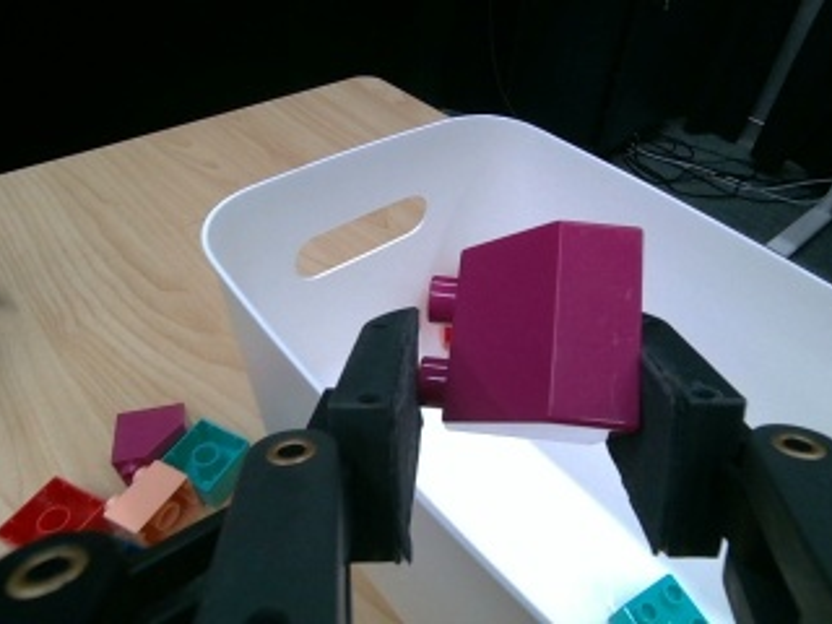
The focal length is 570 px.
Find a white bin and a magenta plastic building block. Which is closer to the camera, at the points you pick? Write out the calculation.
White bin: pixel (531, 549), depth ≈ 28.3 cm
Magenta plastic building block: pixel (539, 305), depth ≈ 8.8 cm
Depths: 8.8 < 28.3
Answer: magenta plastic building block
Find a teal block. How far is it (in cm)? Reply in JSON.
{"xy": [206, 453], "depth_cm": 28.9}
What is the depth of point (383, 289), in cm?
32.6
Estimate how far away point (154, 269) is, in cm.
40.4
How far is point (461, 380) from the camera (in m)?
0.09
